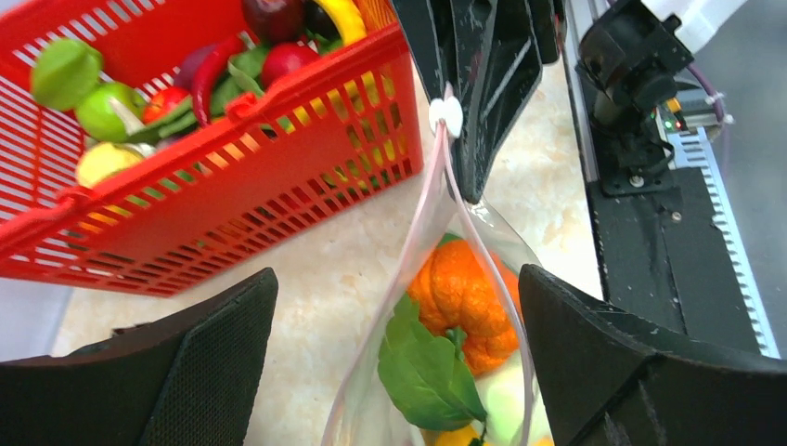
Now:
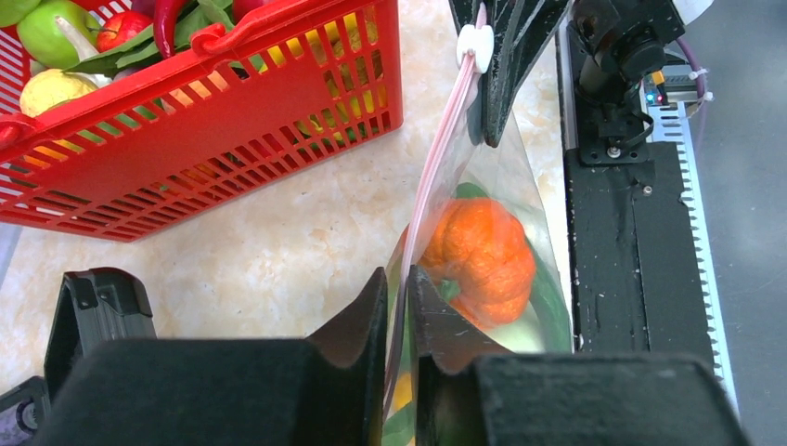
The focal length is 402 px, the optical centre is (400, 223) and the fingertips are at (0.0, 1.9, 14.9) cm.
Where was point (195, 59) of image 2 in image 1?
[229, 125]
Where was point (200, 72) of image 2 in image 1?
[234, 136]
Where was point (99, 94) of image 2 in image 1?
[145, 162]
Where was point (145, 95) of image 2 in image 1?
[185, 160]
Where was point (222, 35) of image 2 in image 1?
[254, 103]
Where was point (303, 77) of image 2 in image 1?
[327, 133]
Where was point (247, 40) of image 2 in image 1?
[275, 104]
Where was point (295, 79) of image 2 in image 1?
[320, 135]
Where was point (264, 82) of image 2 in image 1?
[292, 140]
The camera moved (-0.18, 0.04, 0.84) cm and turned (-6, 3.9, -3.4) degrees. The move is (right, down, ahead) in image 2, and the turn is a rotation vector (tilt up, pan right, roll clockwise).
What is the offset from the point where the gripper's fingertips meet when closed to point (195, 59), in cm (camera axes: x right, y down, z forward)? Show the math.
In image 1: (229, 125)
Lens distortion: small
Without the rotation = (229, 125) rotated by (6, -3.9, 3.4) degrees = (197, 63)
Parallax in y = 63 - 59 = 4 px, too small to triangulate
Estimated depth ≈ 26.6 cm
Right of the camera ≈ -13.7 cm
Down from the camera ≈ -11.0 cm
From the fingertips = (right, down, depth) - fingertips = (-13.7, -11.0, 26.6) - (0.0, 1.9, 14.9) = (-13.7, -12.9, 11.7) cm
Is that point where the fingertips would close? no
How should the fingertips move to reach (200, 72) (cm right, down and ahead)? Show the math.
In image 1: (234, 136)
Lens distortion: small
Without the rotation = (234, 136) rotated by (6, -3.9, 3.4) degrees = (202, 76)
Parallax in y = 76 - 72 = 4 px, too small to triangulate
Estimated depth ≈ 27.6 cm
Right of the camera = (x - centre x) * depth / focal length = (200 - 400) * 27.6 / 402 = -13.7 cm
Down from the camera = (y - centre y) * depth / focal length = (72 - 223) * 27.6 / 402 = -10.4 cm
From the fingertips = (right, down, depth) - fingertips = (-13.7, -10.4, 27.6) - (0.0, 1.9, 14.9) = (-13.7, -12.3, 12.7) cm
Is that point where the fingertips would close? no
